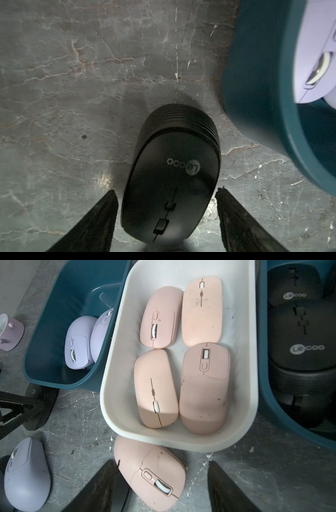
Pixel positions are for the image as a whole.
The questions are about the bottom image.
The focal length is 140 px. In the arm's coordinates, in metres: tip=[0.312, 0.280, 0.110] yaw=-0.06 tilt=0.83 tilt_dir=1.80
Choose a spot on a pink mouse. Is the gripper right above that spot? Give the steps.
Pink mouse: pixel (151, 474)
Where the gripper would land: (185, 452)
Error right in the image ≈ -0.035 m
Error up in the image ≈ -0.020 m
Image right, in the arm's axes = (cos(yaw), sin(yaw)) = (cos(-0.06), sin(-0.06)) = (0.998, -0.060)
Image up, in the arm's axes = (-sin(yaw), cos(yaw)) = (0.060, 0.998)
Move = error right * image right + error up * image up = -0.035 * (0.998, -0.060) + (-0.020) * (0.060, 0.998) = (-0.036, -0.018) m
Target = tip + move = (0.312, 0.280) + (-0.036, -0.018) = (0.276, 0.262) m
Distance to move = sqrt((-0.036)^2 + (-0.018)^2) = 0.040 m
Lined up (within 0.02 m)? 0.040 >= 0.02, so no
